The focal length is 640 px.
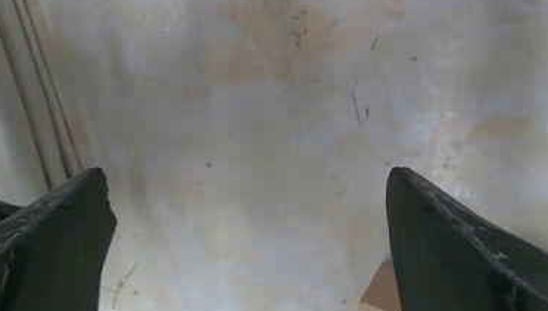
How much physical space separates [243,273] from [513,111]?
0.123m

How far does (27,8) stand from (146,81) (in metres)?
0.064

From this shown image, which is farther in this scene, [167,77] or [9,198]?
[9,198]

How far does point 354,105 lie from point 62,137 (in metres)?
0.135

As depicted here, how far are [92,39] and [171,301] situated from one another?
117mm

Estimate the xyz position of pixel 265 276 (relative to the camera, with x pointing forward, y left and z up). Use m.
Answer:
(0.256, 0.003, -0.047)

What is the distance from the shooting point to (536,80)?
0.189m

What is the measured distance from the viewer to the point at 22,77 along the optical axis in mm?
276

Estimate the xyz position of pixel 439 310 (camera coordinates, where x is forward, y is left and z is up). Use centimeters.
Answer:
(10.9, -2.7, -2.5)

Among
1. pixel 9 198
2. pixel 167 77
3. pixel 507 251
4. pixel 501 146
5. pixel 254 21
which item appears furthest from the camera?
pixel 9 198

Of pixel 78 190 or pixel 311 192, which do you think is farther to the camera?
pixel 311 192

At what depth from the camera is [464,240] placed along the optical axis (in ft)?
0.325

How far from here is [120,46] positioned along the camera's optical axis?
24.8 centimetres

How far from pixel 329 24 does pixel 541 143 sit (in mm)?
76

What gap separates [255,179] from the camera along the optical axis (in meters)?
0.242

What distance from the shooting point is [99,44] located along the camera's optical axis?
25.2 centimetres

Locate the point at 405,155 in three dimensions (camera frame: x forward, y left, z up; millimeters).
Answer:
(214, -44, 0)

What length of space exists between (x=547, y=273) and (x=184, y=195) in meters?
0.186

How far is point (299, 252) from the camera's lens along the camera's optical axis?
24.5 centimetres

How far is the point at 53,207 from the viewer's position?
0.369 feet

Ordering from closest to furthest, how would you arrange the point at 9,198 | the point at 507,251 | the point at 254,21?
the point at 507,251 < the point at 254,21 < the point at 9,198

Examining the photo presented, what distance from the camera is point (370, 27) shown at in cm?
20.4

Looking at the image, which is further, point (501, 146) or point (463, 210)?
point (501, 146)
